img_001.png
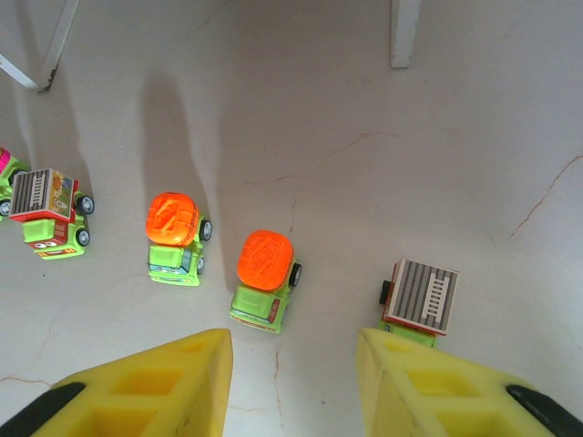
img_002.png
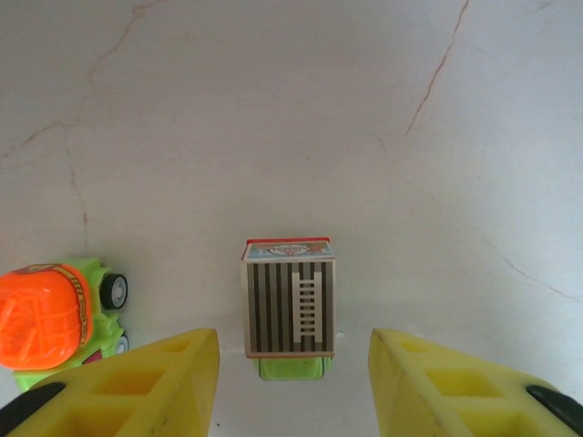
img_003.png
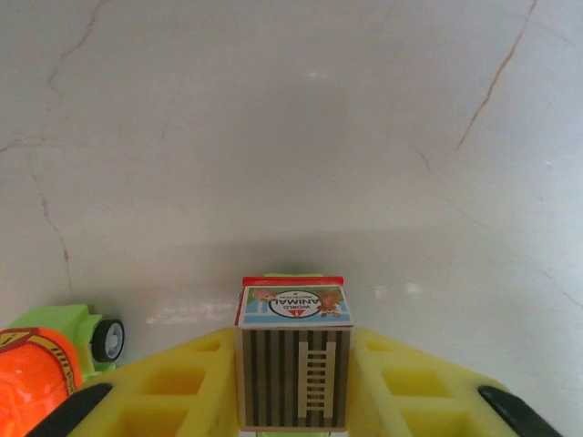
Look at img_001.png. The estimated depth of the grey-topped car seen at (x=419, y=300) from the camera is 15.8 centimetres.
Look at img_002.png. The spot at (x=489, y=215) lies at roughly 13.0 centimetres from the camera.
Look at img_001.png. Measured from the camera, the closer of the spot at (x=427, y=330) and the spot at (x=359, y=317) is the spot at (x=427, y=330).
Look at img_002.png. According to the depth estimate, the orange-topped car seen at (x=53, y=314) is 10.2 centimetres from the camera.
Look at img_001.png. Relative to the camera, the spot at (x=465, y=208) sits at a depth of 20.4 centimetres.
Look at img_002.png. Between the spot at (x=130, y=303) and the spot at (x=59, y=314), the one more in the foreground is the spot at (x=59, y=314).
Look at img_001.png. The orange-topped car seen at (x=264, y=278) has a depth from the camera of 17.5 centimetres.
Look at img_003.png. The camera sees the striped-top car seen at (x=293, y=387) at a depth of 8.0 centimetres.
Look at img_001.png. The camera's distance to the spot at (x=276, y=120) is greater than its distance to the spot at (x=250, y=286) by 6.4 centimetres.
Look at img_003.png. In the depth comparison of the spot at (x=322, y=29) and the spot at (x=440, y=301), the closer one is the spot at (x=322, y=29).
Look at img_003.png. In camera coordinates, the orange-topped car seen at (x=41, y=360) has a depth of 8.5 centimetres.
